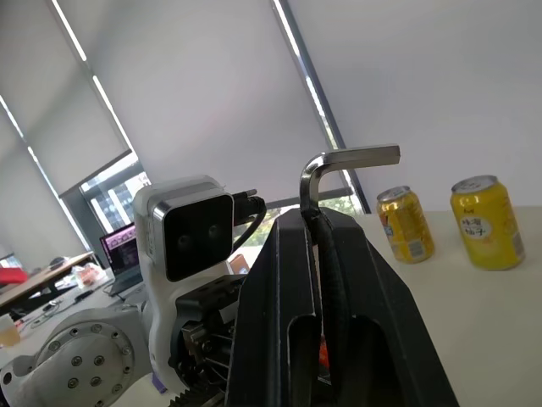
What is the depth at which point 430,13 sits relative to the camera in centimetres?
66.9

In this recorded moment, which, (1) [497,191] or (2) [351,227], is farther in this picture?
(1) [497,191]

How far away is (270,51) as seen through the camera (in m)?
1.017

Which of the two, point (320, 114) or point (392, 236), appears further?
point (320, 114)

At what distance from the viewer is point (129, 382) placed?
0.212m

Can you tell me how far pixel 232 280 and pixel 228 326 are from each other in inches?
1.01

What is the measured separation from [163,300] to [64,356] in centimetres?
7.9

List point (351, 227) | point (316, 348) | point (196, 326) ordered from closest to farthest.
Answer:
point (316, 348), point (351, 227), point (196, 326)

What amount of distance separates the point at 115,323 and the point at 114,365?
0.081ft

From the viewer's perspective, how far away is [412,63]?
0.741 m

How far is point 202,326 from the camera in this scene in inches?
6.07

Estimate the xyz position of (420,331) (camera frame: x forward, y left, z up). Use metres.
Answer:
(0.060, -0.027, -0.023)

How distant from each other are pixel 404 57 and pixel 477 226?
49.7 cm

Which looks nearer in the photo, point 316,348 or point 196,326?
point 316,348

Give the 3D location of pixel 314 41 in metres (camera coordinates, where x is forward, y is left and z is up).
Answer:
(0.921, -0.128, 0.442)

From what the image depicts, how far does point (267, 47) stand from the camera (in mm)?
1019

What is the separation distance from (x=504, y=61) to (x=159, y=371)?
0.742 m

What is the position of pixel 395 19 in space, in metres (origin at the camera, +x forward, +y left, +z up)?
(0.728, -0.277, 0.397)

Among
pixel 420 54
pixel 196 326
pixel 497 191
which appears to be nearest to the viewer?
pixel 196 326

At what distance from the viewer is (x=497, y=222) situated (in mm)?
394

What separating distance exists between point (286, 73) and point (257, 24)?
6.70 inches

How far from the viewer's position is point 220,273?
0.639 ft

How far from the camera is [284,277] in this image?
6.5cm
